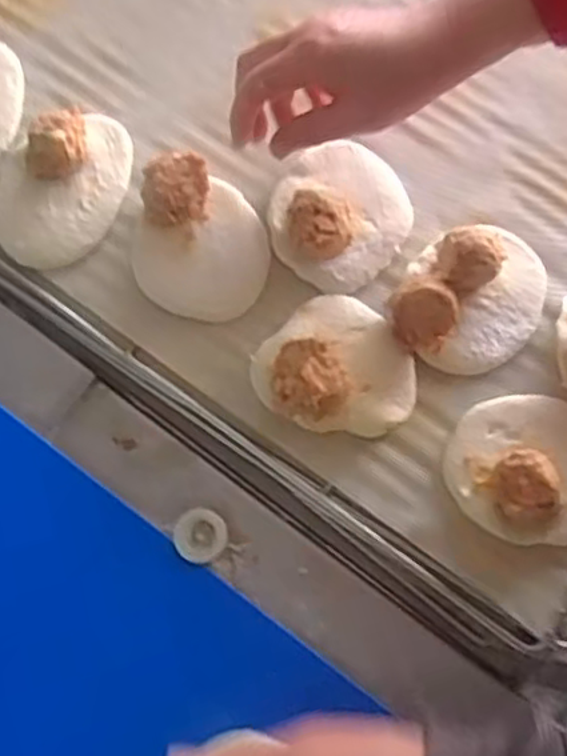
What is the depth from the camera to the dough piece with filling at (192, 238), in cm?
51.1
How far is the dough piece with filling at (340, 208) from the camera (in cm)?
51.9
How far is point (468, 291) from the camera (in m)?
0.48
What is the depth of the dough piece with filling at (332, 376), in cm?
48.5
